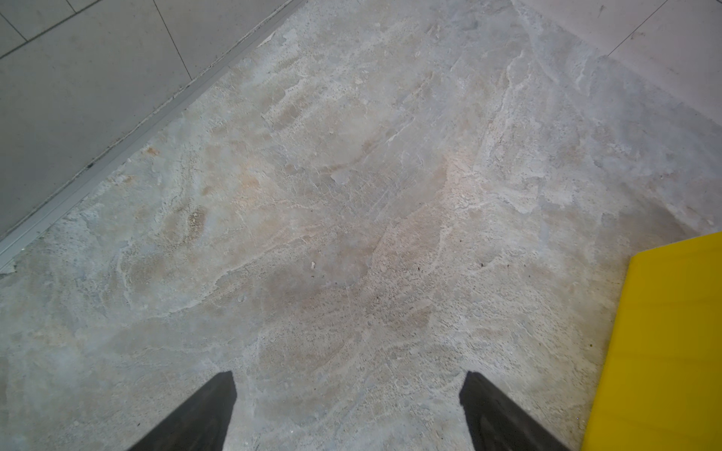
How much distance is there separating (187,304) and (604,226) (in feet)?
1.274

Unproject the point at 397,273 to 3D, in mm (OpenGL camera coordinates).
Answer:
(17, -50, -216)

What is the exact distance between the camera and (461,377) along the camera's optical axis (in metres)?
0.198

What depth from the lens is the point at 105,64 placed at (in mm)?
212

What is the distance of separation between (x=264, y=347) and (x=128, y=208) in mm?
140

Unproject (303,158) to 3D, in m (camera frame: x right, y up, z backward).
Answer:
(-0.067, 0.043, -0.234)

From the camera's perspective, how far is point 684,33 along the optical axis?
1.201 feet

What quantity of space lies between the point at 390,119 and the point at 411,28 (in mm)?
133

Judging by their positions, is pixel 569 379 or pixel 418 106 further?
pixel 418 106

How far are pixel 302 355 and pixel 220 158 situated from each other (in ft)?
0.538

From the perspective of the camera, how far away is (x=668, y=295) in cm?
21.9

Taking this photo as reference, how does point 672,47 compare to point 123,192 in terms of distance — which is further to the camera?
point 672,47

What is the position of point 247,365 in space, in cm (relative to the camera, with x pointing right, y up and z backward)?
(-8.8, -9.9, -16.5)

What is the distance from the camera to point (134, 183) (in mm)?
190

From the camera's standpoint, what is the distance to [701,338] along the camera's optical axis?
0.183m

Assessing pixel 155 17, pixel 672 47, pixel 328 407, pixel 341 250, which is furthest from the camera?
pixel 672 47

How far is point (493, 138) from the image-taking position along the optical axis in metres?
0.293

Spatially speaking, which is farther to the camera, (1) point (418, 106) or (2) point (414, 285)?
(1) point (418, 106)

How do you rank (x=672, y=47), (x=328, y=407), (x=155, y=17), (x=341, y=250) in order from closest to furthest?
(x=328, y=407)
(x=341, y=250)
(x=155, y=17)
(x=672, y=47)

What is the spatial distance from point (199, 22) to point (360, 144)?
21.9cm

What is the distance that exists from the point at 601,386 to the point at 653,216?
0.653 ft

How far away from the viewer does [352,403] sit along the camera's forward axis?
0.173 metres

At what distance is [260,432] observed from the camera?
154 millimetres
